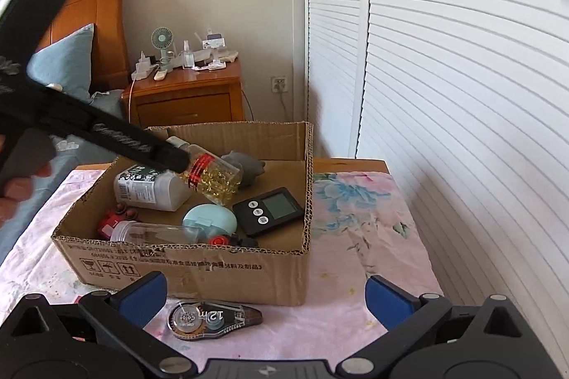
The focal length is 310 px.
Question: How long does the black timer located at column 257, row 214 measure from end to end in millimeters? Just the number.
Answer: 69

Question: Camera-to-black timer located at column 257, row 214 range in millimeters? Just the number.
Answer: 336

Question: Let me check the distance from the black timer located at column 257, row 214 to the wooden nightstand located at column 189, row 97. Measure in millimeters. Just the number.
Answer: 911

Question: How far off is the bottle located at column 209, row 175 from whoever took this picture in millimeters? Just the number.
Answer: 316

